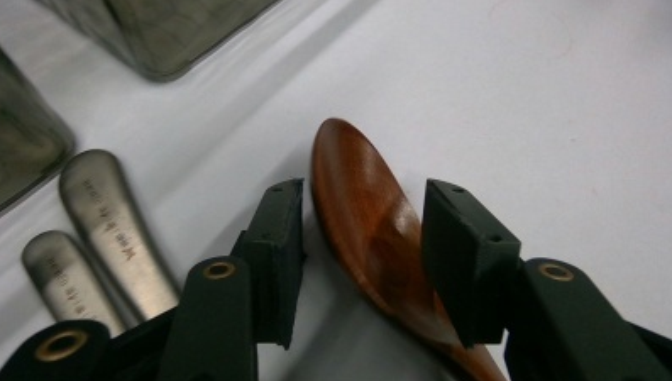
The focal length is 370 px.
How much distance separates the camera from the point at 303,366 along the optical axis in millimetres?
98

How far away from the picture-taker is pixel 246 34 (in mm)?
146

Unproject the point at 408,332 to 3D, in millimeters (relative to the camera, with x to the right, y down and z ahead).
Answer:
(20, 39, 102)

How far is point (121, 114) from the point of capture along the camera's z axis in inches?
4.91

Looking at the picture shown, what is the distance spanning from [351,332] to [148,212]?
70 mm

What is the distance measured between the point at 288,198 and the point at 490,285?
46mm

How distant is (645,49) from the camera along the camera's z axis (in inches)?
6.65

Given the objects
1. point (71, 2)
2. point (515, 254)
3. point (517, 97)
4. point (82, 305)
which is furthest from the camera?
point (517, 97)

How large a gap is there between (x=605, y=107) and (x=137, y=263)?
0.181 meters

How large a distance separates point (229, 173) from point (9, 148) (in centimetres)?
5.8

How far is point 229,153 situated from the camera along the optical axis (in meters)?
0.123

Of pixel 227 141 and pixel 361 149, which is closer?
pixel 361 149

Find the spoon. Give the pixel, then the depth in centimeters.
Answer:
(358, 204), 9.3 centimeters

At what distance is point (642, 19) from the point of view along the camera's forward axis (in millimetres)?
178

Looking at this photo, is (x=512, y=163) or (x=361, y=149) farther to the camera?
(x=512, y=163)

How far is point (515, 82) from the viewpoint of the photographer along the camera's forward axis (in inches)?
5.96

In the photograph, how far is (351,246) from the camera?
0.088 metres

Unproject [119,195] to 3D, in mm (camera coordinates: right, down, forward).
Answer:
(-64, 2, 107)
